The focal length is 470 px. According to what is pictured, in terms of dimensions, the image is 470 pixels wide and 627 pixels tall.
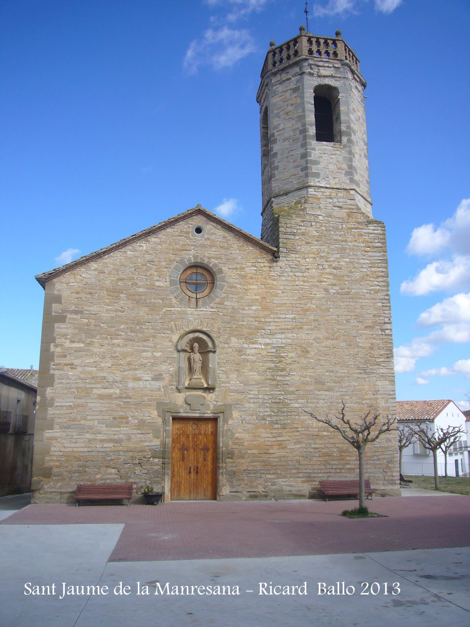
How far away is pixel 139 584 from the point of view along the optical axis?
545cm

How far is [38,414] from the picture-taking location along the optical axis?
38.8 feet

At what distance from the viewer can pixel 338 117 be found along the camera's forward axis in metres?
15.4

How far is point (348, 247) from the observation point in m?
14.2

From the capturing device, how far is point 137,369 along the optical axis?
1237cm

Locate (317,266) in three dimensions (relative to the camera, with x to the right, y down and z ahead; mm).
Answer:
(2452, -1397, 13914)

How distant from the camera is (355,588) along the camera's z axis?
5305mm

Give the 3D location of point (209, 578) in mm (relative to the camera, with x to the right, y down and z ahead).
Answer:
(-304, 3189, 5648)

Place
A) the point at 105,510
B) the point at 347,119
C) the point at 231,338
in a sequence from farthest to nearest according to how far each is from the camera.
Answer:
the point at 347,119 → the point at 231,338 → the point at 105,510

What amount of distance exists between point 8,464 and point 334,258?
13325 mm

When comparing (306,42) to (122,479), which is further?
(306,42)

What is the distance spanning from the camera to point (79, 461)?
38.4 ft

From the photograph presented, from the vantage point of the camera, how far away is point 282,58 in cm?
1598

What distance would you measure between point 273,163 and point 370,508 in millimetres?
10743

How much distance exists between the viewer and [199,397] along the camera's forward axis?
40.9 ft

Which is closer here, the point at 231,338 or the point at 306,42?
the point at 231,338

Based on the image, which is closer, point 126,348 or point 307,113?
point 126,348

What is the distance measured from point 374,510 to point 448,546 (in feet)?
11.6

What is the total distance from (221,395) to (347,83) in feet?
36.1

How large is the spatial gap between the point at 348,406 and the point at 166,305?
575 centimetres

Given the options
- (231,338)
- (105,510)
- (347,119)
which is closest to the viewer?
(105,510)

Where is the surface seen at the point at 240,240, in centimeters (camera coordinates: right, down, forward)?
(17, -216, 1380)

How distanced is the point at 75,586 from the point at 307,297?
9782 millimetres
